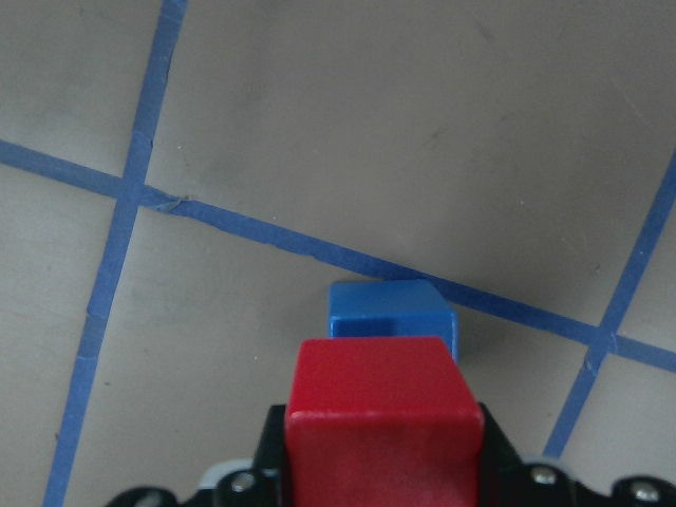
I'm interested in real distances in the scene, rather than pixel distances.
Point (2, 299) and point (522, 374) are 25.3 cm apart.
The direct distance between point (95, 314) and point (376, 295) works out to 13.4 cm.
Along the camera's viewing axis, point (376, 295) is 20.8 cm out.
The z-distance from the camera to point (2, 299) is 23.0 cm.
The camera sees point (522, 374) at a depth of 24.5 cm.
